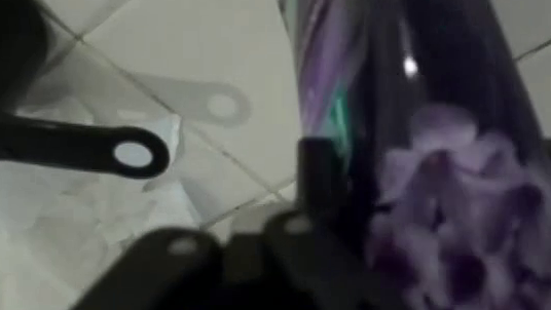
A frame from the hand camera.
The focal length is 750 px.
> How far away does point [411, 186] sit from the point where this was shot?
Roughly 137 millimetres from the viewpoint.
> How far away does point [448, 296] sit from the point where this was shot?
Roughly 127 millimetres from the viewpoint.
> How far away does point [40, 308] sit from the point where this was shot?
Roughly 410 millimetres from the viewpoint.
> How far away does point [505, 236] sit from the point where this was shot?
Roughly 131 millimetres from the viewpoint.
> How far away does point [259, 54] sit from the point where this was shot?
Roughly 296 millimetres from the viewpoint.
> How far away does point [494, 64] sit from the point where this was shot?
Roughly 153 millimetres from the viewpoint.
